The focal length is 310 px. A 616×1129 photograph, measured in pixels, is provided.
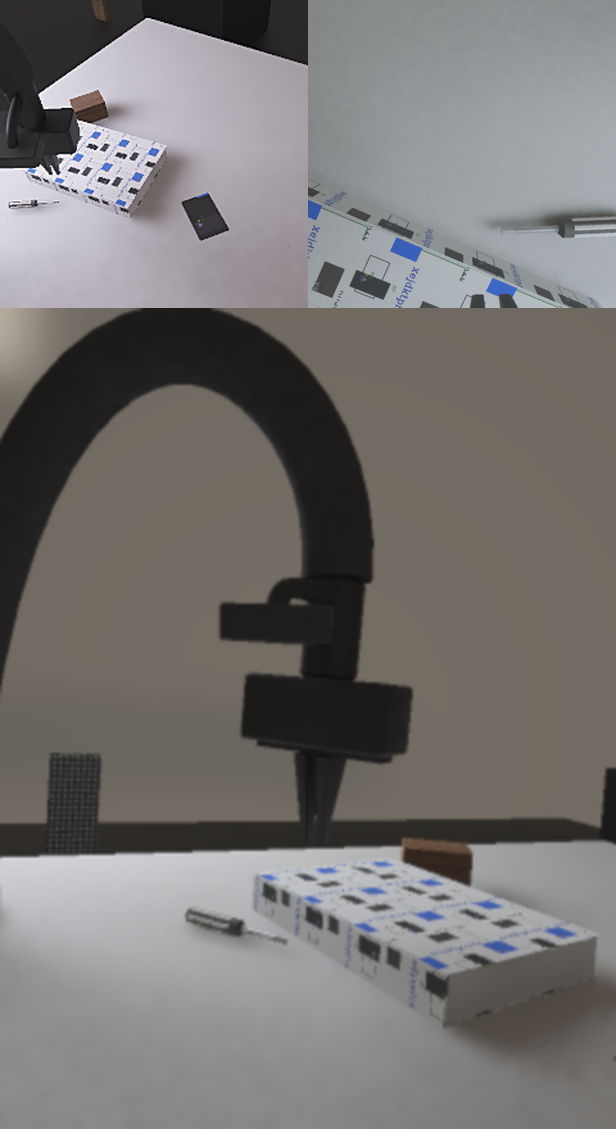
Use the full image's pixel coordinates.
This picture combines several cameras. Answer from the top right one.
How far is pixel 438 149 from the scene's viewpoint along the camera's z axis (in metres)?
0.224

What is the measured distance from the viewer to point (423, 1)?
21.1 cm

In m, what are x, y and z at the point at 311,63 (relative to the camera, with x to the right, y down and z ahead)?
(-0.102, -0.062, 0.216)

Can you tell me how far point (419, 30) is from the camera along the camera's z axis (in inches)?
8.41

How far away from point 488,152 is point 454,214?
0.052 metres

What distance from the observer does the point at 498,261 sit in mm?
229

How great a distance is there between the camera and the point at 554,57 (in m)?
0.216

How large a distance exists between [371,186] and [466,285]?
0.095m

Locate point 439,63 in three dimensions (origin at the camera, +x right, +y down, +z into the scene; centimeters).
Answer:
(-1.5, -6.2, 21.7)

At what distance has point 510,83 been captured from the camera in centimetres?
21.8

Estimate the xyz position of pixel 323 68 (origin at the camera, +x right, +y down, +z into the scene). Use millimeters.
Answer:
(-94, -58, 217)

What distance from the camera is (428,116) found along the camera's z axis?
0.221m

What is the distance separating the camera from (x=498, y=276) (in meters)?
0.206

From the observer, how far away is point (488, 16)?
213 millimetres

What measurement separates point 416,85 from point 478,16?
62mm
